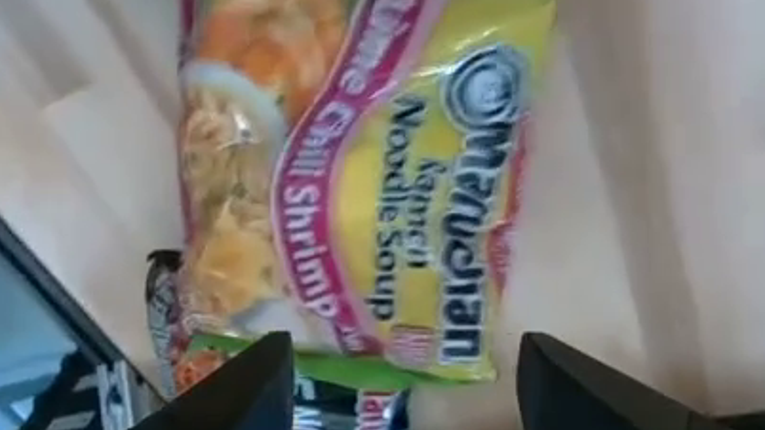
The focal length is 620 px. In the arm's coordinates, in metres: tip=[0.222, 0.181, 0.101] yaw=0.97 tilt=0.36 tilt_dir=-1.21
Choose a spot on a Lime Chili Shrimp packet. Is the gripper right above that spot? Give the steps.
Lime Chili Shrimp packet: at (354, 175)
Where the gripper would land: (453, 162)
Error right in the image ~ -0.026 m
Error up in the image ~ -0.004 m
Image right, in the arm's axes = (cos(yaw), sin(yaw)) = (cos(0.97), sin(0.97)) = (0.565, 0.825)
Image up, in the arm's axes = (-sin(yaw), cos(yaw)) = (-0.825, 0.565)
Move = error right * image right + error up * image up = -0.026 * (0.565, 0.825) + (-0.004) * (-0.825, 0.565) = (-0.011, -0.024) m
Goal = tip + move = (0.222, 0.181) + (-0.011, -0.024) = (0.211, 0.157) m
Length of the move = sqrt((-0.011)**2 + (-0.024)**2) = 0.026 m
Lined up (within 0.02 m)? 0.026 >= 0.02, so no
